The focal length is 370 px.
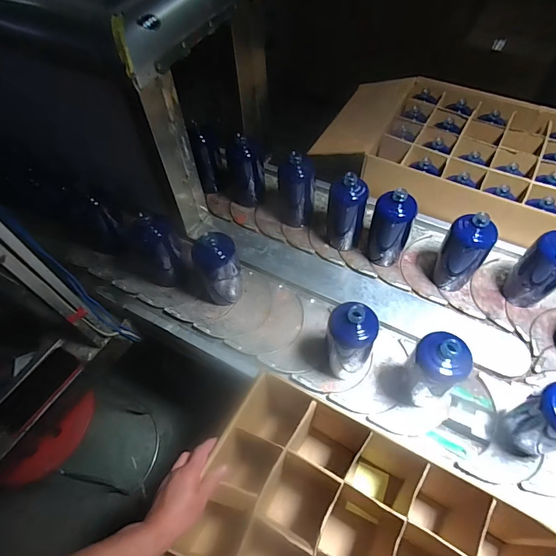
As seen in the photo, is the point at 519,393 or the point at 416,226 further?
the point at 416,226

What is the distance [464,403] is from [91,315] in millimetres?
718

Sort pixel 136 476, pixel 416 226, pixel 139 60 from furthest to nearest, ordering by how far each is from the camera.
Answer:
pixel 136 476, pixel 416 226, pixel 139 60

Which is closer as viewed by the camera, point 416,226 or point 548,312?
point 548,312

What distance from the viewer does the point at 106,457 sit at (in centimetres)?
121.6

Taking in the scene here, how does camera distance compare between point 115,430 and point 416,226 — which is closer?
point 416,226

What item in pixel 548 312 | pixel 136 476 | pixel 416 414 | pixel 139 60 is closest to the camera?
pixel 139 60

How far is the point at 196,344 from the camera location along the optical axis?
75.2 cm

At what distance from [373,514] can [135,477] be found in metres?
0.91

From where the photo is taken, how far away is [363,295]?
2.567ft

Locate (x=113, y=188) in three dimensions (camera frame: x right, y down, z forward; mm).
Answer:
(-363, -197, 826)

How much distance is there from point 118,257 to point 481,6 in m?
1.81

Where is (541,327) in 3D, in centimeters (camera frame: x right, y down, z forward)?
(51.9, 9.7, 73.7)

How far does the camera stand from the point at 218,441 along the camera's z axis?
561 mm

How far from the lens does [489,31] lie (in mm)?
1631

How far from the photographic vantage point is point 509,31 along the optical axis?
1.58 m

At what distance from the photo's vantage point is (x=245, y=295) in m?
0.82

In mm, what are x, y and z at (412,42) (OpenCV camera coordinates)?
(651, -1146, 1822)

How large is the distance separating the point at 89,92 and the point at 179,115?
173 mm

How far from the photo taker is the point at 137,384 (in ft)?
4.37

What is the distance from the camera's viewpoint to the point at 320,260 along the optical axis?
2.776 ft

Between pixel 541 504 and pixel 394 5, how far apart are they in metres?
2.05

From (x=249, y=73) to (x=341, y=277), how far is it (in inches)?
20.93
